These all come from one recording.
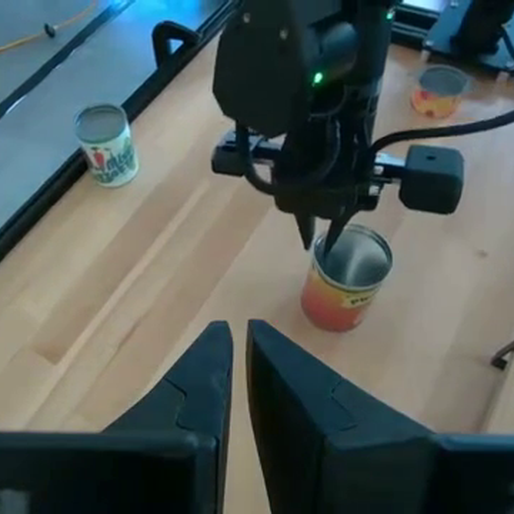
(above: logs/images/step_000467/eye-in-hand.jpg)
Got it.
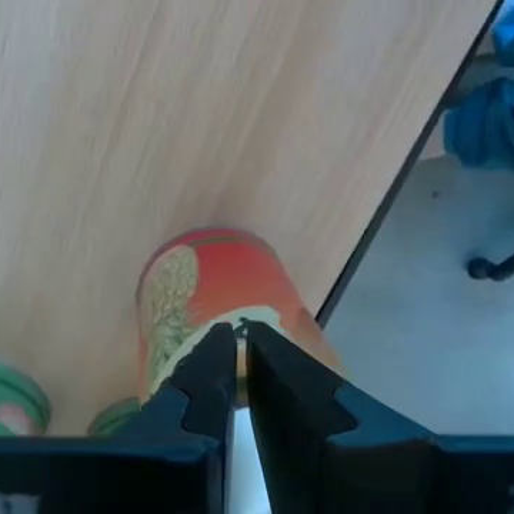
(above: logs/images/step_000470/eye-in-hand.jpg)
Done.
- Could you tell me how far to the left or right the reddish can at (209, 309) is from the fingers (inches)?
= 0.2 left
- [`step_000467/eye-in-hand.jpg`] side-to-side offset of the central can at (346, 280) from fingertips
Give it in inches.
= 4.8 right
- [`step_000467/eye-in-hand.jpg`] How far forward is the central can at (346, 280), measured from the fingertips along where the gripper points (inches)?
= 10.8
